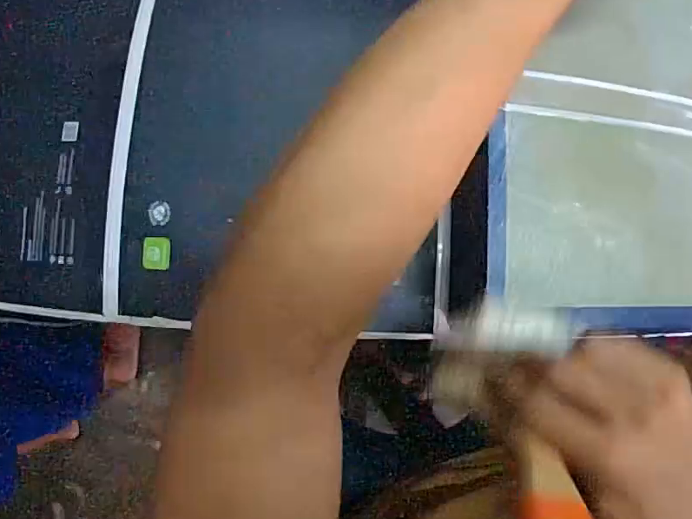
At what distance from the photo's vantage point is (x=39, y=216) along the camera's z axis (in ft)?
1.401

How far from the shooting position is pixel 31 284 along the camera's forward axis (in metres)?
0.426

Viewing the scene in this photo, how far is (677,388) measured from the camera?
0.196m

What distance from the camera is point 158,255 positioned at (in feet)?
1.395

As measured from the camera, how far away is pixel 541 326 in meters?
0.312
